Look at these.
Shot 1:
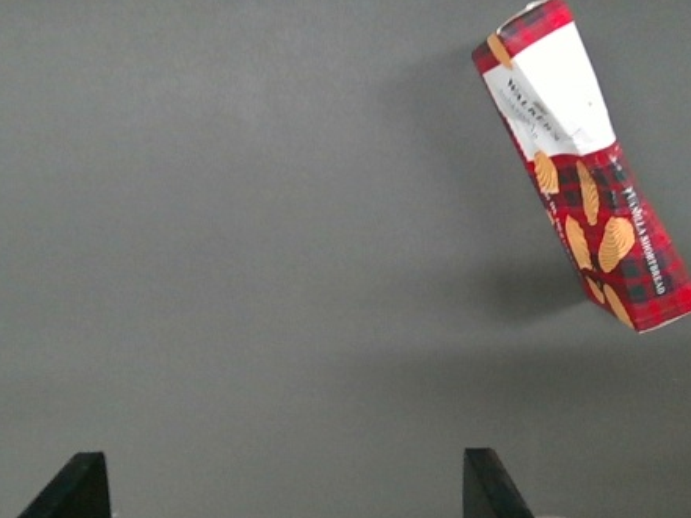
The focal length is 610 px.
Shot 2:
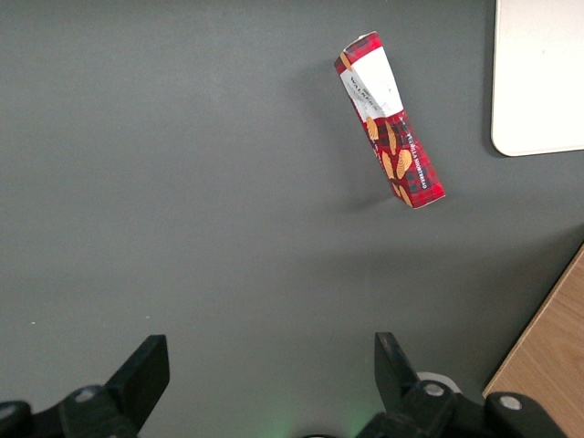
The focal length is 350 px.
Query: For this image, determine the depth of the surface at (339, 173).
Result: Roughly 0.532 m
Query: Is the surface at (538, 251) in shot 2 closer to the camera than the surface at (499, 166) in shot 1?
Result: No
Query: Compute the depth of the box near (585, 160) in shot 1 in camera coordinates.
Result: Roughly 0.372 m
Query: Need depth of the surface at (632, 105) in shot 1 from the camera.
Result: Roughly 0.454 m
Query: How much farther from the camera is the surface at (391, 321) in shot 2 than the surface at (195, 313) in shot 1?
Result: 0.083 m
